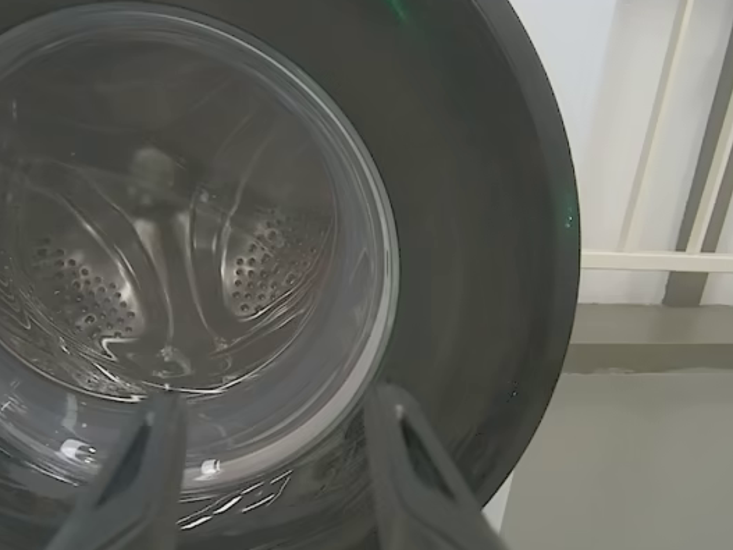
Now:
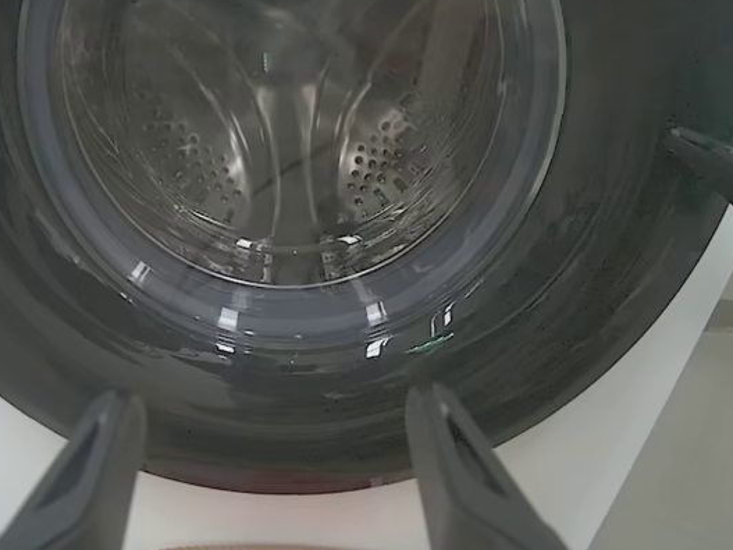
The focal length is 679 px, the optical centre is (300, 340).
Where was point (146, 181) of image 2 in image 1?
[35, 321]
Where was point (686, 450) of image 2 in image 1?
[587, 487]
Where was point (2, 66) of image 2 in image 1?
out of view
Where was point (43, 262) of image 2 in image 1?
out of view
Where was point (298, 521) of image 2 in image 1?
out of view
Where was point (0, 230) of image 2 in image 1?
out of view
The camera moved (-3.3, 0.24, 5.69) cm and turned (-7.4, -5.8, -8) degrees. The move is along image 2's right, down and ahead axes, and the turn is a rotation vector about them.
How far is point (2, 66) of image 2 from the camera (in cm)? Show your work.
In image 1: out of view, so can't triangulate
Depth by eye ≈ 36.4 cm
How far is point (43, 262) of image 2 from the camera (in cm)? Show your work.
In image 1: out of view, so can't triangulate
Depth by eye ≈ 40.4 cm
